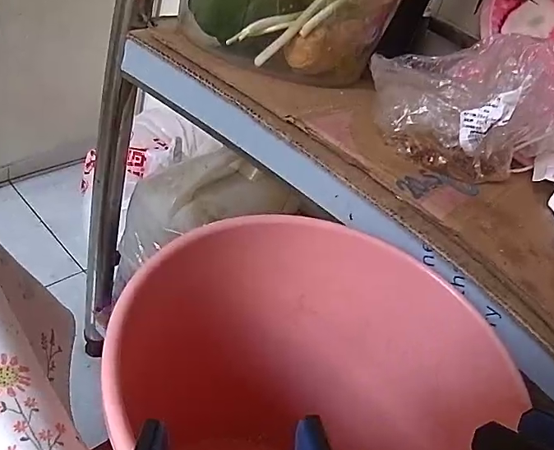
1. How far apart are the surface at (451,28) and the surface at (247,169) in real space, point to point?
Straight line: 33.6 centimetres.
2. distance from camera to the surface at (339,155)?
I'd estimate 34.8 centimetres.
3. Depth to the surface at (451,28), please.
About 61.3 centimetres from the camera.
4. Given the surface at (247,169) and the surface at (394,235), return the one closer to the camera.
I'd say the surface at (394,235).
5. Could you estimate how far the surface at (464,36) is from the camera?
Estimated at 60.3 centimetres.
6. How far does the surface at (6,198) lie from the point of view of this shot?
I'd estimate 96.2 centimetres.
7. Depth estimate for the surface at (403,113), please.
I'd estimate 32.7 centimetres.
